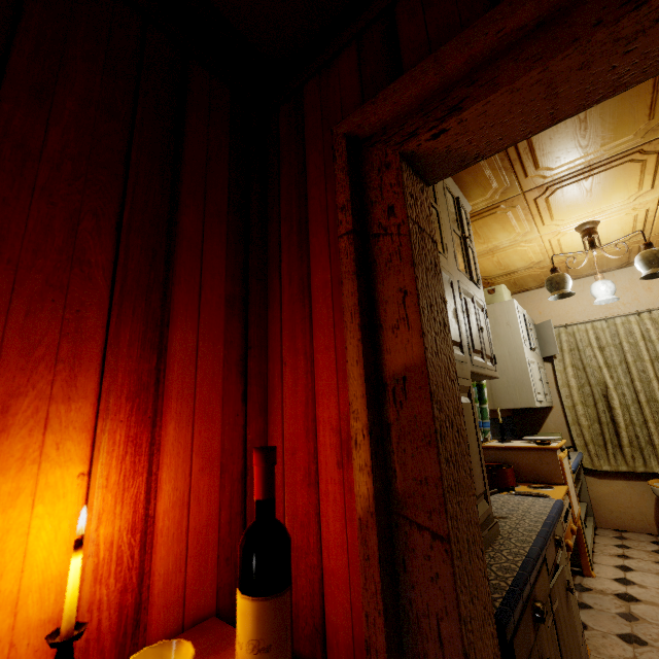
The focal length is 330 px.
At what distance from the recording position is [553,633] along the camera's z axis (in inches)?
51.2

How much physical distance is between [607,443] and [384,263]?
172 inches

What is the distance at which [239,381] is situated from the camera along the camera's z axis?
1.19m

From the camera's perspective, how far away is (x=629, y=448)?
11.7ft

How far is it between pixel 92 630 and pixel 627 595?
340 cm

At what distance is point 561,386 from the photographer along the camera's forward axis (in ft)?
13.4

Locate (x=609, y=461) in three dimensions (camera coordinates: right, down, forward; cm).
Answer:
(314, 149, 370)

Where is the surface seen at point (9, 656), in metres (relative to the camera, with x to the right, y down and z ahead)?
(-0.63, 0.64, 0.65)

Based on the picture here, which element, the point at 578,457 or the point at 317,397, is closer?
the point at 317,397

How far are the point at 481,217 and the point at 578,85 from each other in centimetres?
211

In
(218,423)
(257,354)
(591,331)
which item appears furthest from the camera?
(591,331)

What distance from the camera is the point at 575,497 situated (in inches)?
107

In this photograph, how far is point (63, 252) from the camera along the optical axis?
0.86 metres

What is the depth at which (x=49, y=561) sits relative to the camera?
0.72m

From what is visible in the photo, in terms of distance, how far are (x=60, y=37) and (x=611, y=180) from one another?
10.5 ft

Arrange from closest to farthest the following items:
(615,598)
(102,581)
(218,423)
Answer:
1. (102,581)
2. (218,423)
3. (615,598)

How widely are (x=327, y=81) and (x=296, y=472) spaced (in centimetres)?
154

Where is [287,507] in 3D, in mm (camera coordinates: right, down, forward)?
(-142, 604, 1120)

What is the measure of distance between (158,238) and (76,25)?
0.67 meters

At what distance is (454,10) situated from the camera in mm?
1030

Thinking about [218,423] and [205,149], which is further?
[205,149]

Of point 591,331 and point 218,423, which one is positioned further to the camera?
point 591,331

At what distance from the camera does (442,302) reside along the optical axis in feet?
3.35
